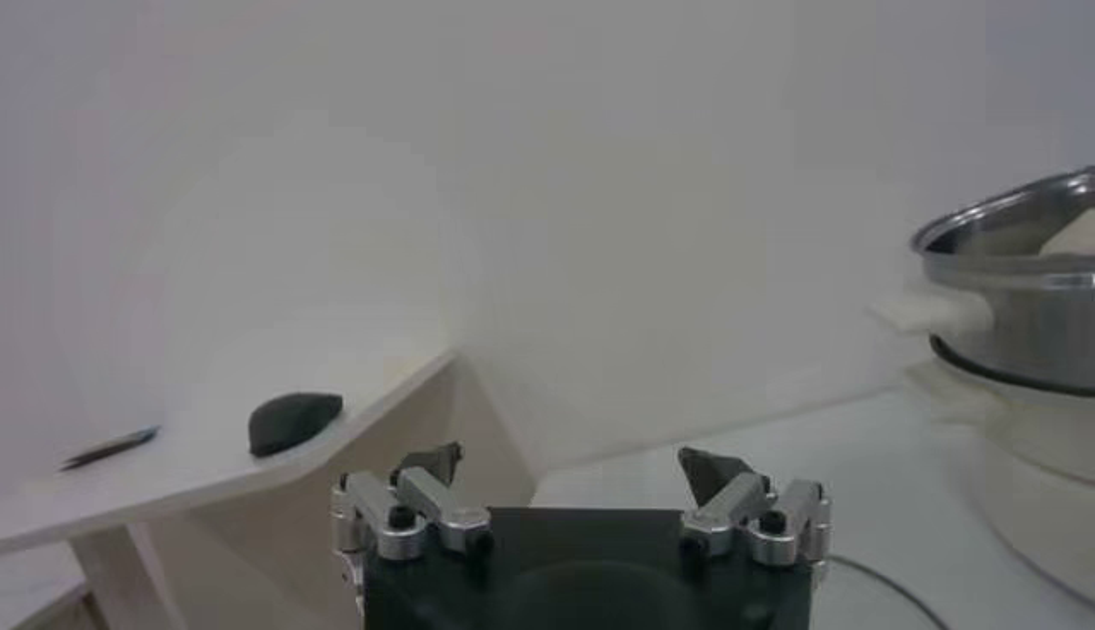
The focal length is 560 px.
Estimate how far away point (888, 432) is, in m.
0.582
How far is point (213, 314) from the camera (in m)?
0.808
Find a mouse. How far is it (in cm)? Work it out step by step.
Location: (286, 420)
Edges: (250, 436), (341, 397)
Apparent size = sqrt((341 - 250)^2 + (436 - 397)^2) = 99 px
Physical size: about 8.9 cm
Distance from the camera = focal length * physical size / apparent size = 560 * 8.9 / 99 = 50.3 cm
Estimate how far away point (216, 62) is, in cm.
70.7
